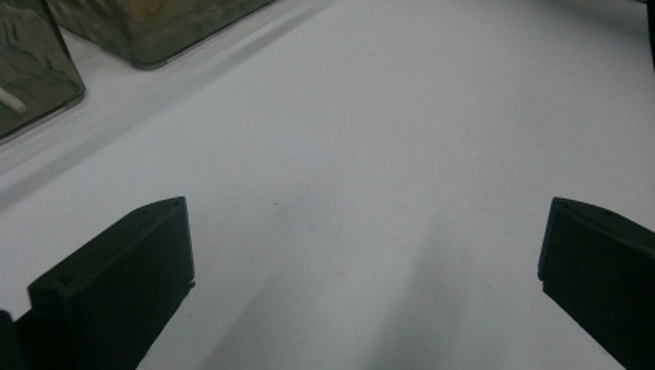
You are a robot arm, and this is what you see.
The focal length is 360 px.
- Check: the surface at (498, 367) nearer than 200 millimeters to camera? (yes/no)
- Yes
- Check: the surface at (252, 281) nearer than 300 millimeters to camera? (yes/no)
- Yes
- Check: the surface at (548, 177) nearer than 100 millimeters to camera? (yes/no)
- No
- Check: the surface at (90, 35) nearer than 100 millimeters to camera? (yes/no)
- No
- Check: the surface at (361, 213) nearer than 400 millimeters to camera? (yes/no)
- Yes
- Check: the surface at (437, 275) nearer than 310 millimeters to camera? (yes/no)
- Yes
